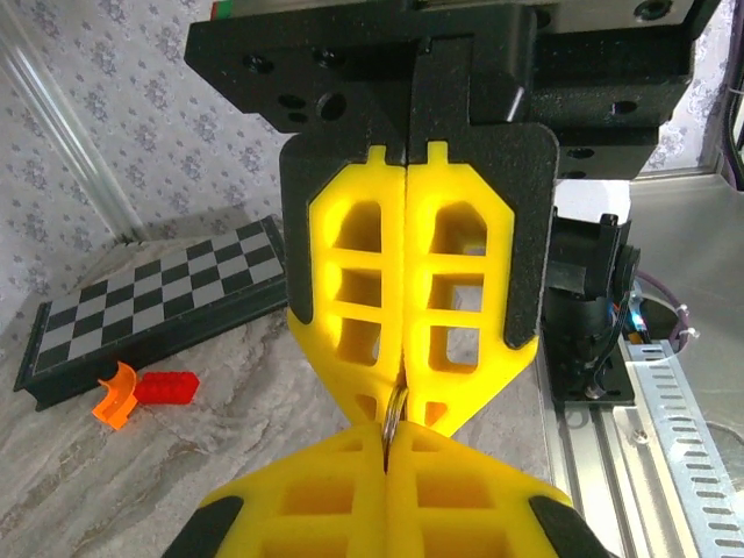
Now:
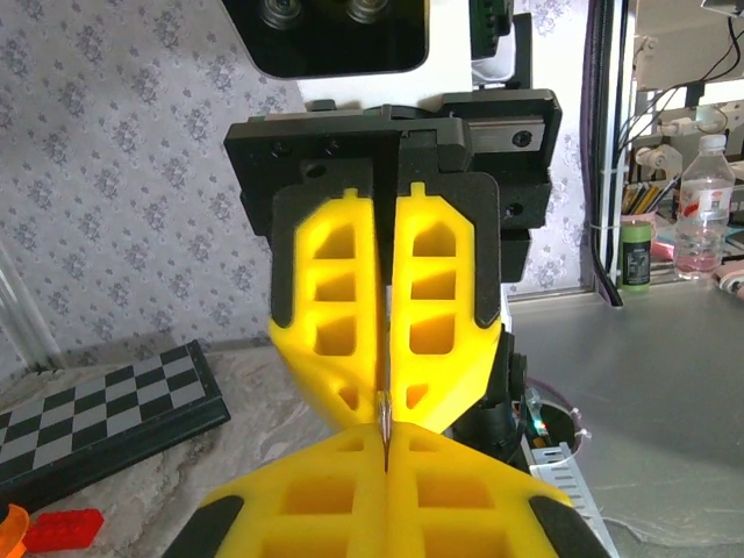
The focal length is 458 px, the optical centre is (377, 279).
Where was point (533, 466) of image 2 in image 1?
[629, 363]
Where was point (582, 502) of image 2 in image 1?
[684, 404]
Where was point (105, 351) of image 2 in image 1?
[183, 225]
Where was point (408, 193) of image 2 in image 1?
moved
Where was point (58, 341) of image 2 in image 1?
[139, 213]
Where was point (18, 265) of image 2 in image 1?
[93, 136]
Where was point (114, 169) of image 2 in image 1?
[174, 26]
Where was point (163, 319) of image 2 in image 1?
[235, 193]
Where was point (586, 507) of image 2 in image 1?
[688, 408]
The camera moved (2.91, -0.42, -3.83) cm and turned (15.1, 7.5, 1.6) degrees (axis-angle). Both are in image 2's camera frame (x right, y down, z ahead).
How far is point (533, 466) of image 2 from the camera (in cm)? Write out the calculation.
In image 1: (629, 363)
Lens distortion: small
Corrected for the turn = (629, 363) rotated by (-15.1, -7.5, -1.6) degrees = (577, 481)
Parallax in x = 577 - 533 = 44 px
Pixels from centre = 577 - 377 = 200 px
Depth = (focal length × move right - pixels from centre × move ahead) / parallax = (458 × 2.91 - 200 × (-3.83)) / 44 = (1332.78 - (-766)) / 44 = 2098.78 / 44 = 47.7 cm
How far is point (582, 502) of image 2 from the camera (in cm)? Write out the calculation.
In image 1: (684, 404)
Lens distortion: small
Corrected for the turn = (684, 404) rotated by (-15.1, -7.5, -1.6) degrees = (636, 522)
Parallax in x = 636 - 582 = 54 px
Pixels from centre = 636 - 377 = 259 px
Depth = (focal length × move right - pixels from centre × move ahead) / parallax = (458 × 2.91 - 259 × (-3.83)) / 54 = (1332.78 - (-991.97)) / 54 = 2324.75 / 54 = 43.1 cm
